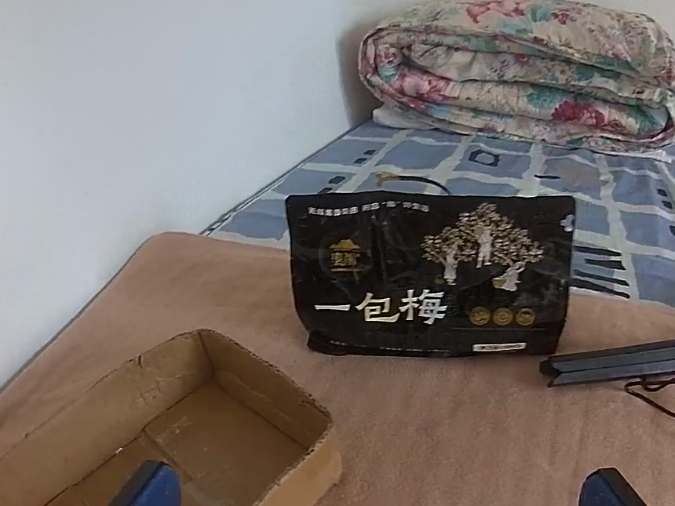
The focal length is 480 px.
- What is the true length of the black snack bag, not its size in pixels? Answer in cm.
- Roughly 23.2 cm.
